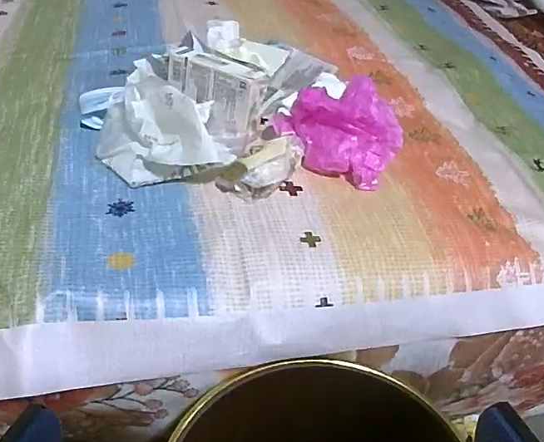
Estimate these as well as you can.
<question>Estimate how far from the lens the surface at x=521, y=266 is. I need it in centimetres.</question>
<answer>About 44.2 cm.</answer>
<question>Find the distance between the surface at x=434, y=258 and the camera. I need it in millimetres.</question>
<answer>About 418 mm.</answer>
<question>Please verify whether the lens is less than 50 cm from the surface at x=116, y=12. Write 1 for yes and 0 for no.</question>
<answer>0</answer>
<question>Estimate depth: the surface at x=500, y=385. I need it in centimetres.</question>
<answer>About 50.4 cm.</answer>
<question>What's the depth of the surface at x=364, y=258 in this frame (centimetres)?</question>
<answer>About 40.2 cm.</answer>
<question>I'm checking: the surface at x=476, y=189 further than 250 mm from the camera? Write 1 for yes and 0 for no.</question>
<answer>1</answer>
